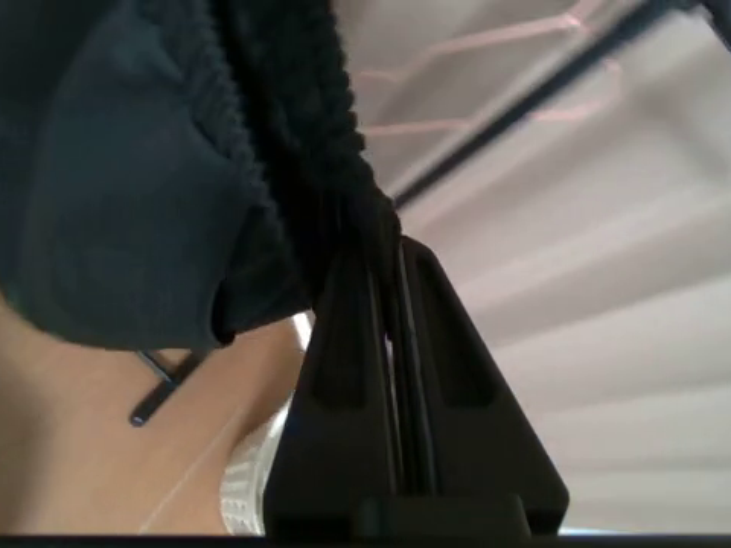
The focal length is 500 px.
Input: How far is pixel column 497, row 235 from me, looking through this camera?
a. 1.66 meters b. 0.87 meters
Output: b
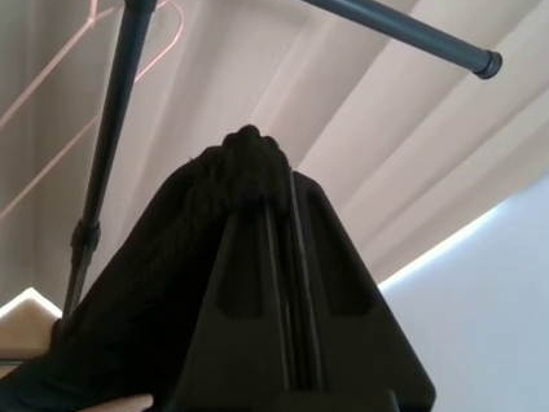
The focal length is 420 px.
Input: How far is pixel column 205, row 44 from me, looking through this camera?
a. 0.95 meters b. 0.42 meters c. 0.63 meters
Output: c
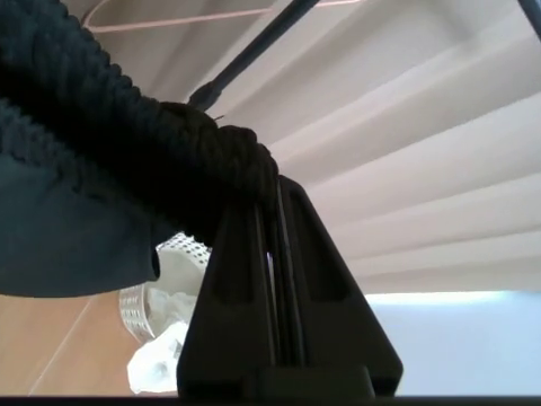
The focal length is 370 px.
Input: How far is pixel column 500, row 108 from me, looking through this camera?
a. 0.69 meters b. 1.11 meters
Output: a
